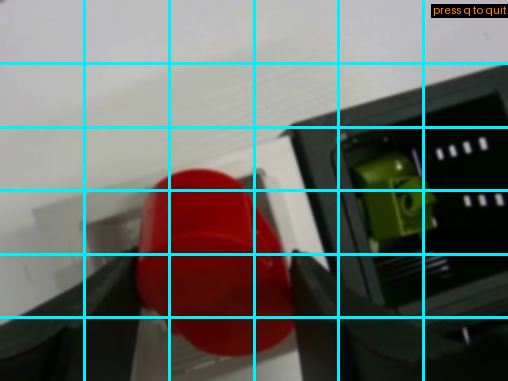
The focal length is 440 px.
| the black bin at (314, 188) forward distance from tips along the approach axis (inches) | 1.6 |
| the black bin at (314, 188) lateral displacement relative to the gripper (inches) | 1.5 to the right |
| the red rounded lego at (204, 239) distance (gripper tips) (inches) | 1.1 |
